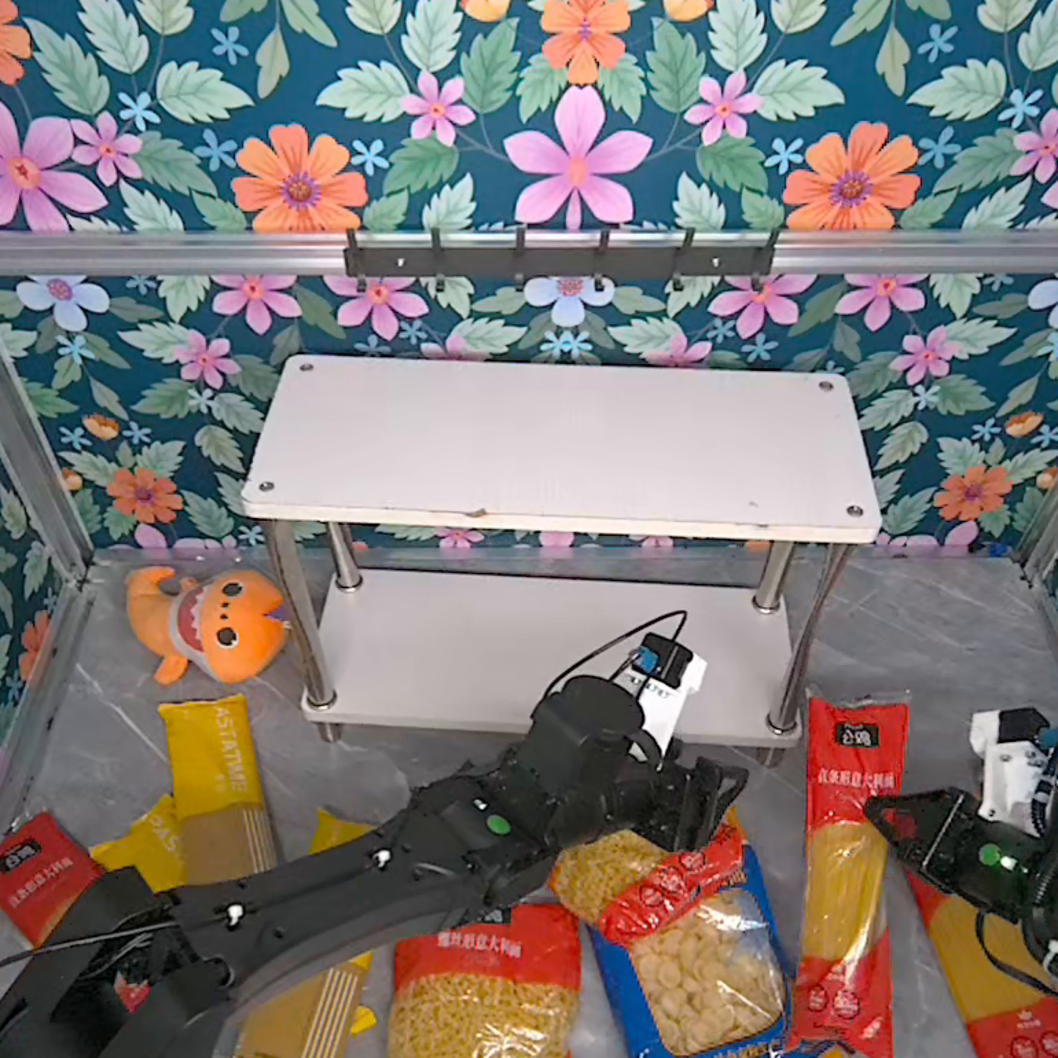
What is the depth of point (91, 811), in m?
1.013
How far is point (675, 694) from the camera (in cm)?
72.3
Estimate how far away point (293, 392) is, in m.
0.906
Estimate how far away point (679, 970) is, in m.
0.866
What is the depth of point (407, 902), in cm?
56.3
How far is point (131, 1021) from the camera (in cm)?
44.6
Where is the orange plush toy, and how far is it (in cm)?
(232, 624), 105.8 cm
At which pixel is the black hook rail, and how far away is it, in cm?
(429, 261), 93.7 cm
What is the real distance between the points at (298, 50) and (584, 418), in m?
0.377
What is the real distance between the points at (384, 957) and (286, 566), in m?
0.366
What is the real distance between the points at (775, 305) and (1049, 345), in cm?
29.4
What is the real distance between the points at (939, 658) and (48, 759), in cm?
98.0
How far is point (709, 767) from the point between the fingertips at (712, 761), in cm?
9.1
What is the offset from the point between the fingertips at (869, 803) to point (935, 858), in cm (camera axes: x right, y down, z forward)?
0.8, 2.2, -10.6
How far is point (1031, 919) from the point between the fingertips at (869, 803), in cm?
19.8
